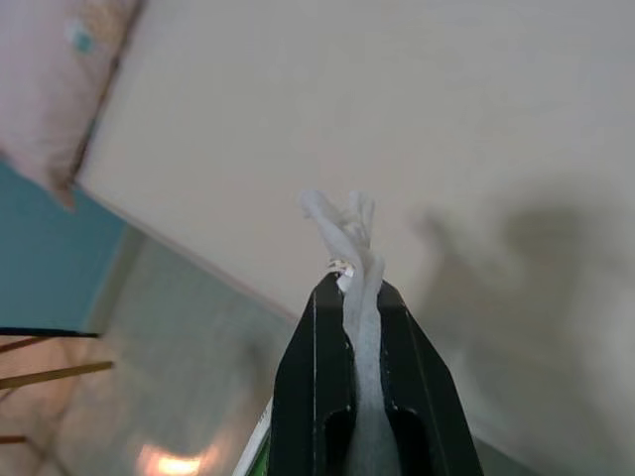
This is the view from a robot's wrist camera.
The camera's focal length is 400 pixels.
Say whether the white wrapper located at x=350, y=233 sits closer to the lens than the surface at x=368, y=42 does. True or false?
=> true
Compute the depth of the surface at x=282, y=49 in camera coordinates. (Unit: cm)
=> The surface at x=282, y=49 sits about 38.8 centimeters away.
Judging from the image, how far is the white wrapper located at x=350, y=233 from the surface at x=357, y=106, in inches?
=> About 9.3 inches.
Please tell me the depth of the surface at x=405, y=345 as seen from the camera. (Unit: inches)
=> Depth: 3.0 inches.
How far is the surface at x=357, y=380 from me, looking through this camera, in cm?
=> 7.1 centimeters from the camera.
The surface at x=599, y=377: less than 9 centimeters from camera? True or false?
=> false
